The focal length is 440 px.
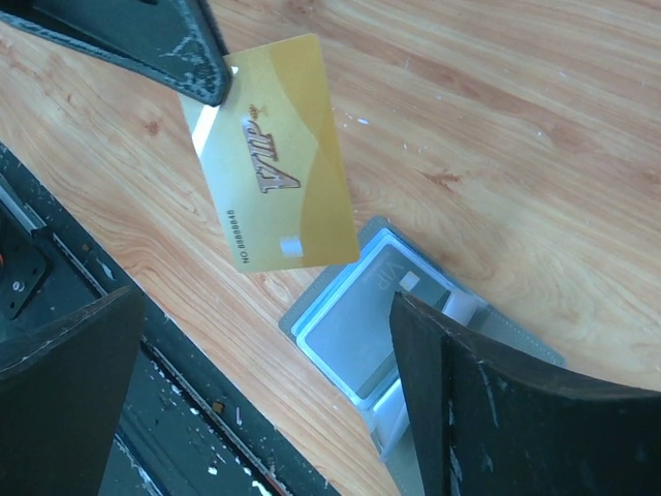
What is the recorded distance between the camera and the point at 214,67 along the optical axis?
14.3cm

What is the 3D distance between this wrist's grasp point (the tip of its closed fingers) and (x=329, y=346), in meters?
0.149

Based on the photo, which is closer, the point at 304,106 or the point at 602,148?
the point at 304,106

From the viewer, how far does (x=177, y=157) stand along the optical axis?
0.378 meters

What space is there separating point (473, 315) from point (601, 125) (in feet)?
0.457

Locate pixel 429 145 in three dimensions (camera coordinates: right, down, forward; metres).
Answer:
(0.066, -0.070, 0.311)

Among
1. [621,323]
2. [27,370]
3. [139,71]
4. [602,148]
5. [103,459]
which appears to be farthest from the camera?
[602,148]

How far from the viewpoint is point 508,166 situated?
293 mm

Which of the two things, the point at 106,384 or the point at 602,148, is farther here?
the point at 602,148

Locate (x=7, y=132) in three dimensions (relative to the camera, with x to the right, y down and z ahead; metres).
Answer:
(-0.368, -0.132, 0.464)

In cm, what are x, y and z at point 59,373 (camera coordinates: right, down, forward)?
(-5.7, 2.7, 8.8)

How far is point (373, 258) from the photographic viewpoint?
292mm

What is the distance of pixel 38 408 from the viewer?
0.081 metres

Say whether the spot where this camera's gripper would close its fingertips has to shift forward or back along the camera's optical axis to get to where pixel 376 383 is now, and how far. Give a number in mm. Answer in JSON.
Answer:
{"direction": "forward", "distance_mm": 129}

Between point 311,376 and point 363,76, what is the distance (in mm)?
222

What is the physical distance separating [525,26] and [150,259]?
0.329 meters

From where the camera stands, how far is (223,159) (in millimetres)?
162

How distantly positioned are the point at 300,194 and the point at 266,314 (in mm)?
175

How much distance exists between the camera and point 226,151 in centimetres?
16.1

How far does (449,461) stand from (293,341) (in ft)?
0.696

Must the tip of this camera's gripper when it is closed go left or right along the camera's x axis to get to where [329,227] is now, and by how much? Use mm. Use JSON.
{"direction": "right", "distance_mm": 22}

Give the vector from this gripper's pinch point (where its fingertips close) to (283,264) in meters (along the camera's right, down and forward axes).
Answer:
(0.002, -0.011, 0.035)

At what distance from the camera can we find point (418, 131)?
0.315 metres

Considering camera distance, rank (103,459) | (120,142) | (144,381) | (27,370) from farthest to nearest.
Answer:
1. (120,142)
2. (144,381)
3. (103,459)
4. (27,370)

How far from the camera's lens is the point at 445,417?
0.101 m

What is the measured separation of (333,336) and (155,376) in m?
0.157

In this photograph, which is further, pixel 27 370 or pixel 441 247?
pixel 441 247
